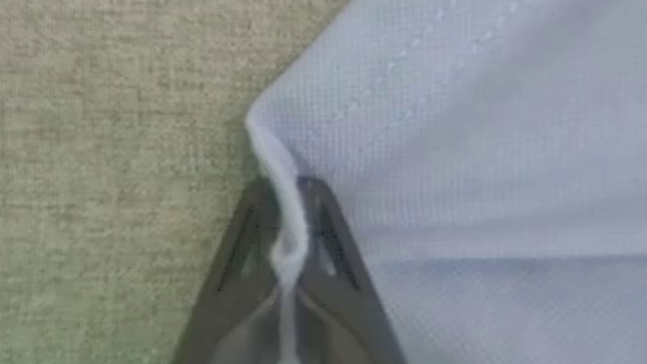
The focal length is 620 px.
estimated depth of the spot at pixel (282, 28): 9.3 cm
camera-to-spot at pixel (534, 123) distance: 9.6 cm
direct distance the spot at pixel (282, 28)–the spot at pixel (123, 119): 2.8 cm
3D dist the spot at pixel (35, 242) to the spot at pixel (118, 129): 2.1 cm
the spot at pixel (256, 301) / the spot at pixel (534, 123) distance: 5.1 cm
estimated depth of the spot at pixel (184, 275): 9.1 cm
